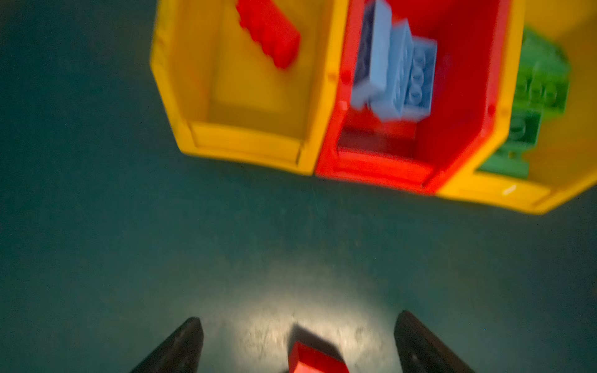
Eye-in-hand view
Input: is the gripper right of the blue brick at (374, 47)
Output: no
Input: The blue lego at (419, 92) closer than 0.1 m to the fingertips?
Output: no
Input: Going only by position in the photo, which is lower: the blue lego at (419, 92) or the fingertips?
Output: The fingertips are lower in the photo.
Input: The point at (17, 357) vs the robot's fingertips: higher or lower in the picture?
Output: In the picture, the point at (17, 357) appears lower than the robot's fingertips.
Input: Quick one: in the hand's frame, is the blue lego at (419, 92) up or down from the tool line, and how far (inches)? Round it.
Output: In gripper coordinates, the vertical correction needed to align with the blue lego at (419, 92) is 3 in up.
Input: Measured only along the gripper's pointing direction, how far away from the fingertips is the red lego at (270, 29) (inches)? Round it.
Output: That'd be 7 in.
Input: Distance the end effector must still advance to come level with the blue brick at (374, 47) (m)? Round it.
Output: That'd be 0.13 m.
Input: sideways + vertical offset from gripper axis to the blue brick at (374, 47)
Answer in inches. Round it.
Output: Move the gripper 3 in right and 4 in up.
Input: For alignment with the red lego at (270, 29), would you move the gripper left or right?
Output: I'd say left.
